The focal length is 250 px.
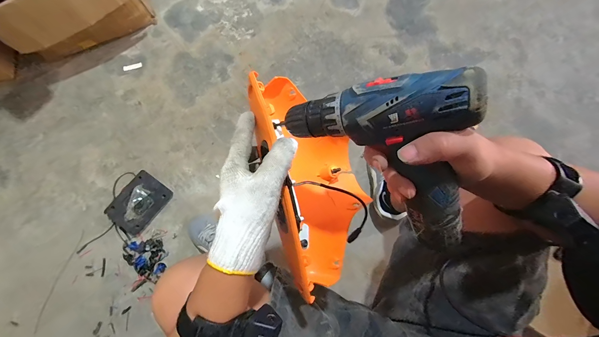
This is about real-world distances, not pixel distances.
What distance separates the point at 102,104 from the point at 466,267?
3.802 feet

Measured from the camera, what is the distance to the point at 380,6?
1.069 m

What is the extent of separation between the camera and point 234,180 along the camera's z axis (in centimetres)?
27.7

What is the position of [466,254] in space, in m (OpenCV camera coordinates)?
(0.254, 0.131, 0.386)

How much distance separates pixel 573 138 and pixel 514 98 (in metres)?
0.240

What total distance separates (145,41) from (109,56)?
16.4 centimetres

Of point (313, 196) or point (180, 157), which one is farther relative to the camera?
point (180, 157)

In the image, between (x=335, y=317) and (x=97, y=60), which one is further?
(x=97, y=60)

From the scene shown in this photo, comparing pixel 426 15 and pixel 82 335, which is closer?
pixel 82 335

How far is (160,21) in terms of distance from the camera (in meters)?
0.996

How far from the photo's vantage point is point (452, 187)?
9.68 inches

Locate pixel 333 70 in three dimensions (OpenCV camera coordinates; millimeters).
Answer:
(126, -361, 935)

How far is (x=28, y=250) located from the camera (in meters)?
0.781

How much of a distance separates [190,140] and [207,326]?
75.8 centimetres

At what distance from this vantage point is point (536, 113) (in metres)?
0.921

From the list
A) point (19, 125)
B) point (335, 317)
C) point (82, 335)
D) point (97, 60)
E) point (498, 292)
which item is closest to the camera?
point (498, 292)

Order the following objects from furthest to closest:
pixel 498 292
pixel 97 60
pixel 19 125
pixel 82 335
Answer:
pixel 97 60, pixel 19 125, pixel 82 335, pixel 498 292

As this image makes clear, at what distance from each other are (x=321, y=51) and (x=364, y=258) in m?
0.759

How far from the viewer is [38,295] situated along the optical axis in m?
0.763

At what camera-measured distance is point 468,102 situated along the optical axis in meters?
0.191

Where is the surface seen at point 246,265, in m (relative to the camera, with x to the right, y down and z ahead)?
(-0.055, 0.101, 0.262)

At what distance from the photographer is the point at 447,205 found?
0.245m

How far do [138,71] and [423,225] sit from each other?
1.101 meters
